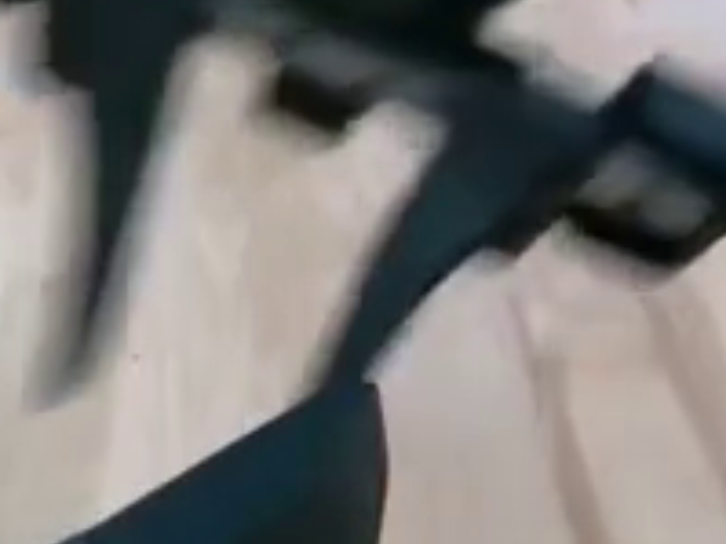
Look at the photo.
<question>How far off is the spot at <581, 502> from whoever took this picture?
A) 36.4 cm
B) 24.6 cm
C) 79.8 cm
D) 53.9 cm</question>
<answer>A</answer>
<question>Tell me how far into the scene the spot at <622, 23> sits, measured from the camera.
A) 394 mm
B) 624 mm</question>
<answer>B</answer>
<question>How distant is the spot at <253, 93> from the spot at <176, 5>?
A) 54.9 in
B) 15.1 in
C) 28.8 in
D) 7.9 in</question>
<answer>B</answer>
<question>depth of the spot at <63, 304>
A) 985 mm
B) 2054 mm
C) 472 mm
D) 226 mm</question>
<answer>C</answer>
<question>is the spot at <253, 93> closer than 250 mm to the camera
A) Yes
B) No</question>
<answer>B</answer>
